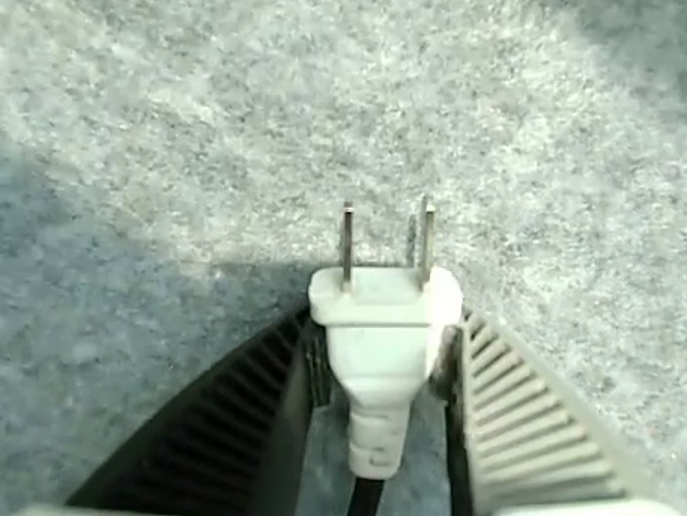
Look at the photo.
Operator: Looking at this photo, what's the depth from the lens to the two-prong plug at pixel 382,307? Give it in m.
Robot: 0.114 m
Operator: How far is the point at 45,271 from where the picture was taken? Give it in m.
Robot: 0.127 m
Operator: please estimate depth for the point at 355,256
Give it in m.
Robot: 0.125 m
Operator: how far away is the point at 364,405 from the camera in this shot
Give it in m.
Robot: 0.119 m
